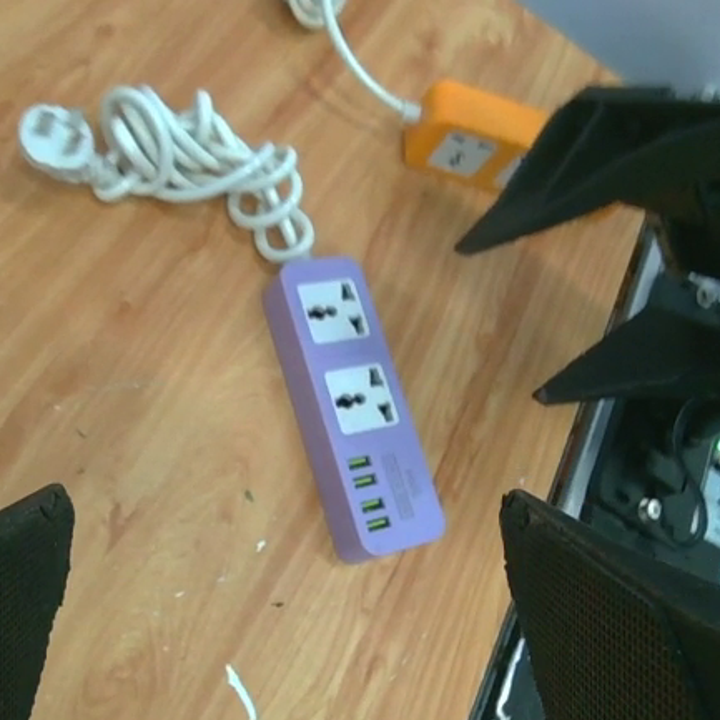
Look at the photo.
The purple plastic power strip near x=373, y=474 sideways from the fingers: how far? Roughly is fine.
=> right by 4cm
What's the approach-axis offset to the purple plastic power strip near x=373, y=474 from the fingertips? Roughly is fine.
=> 12cm
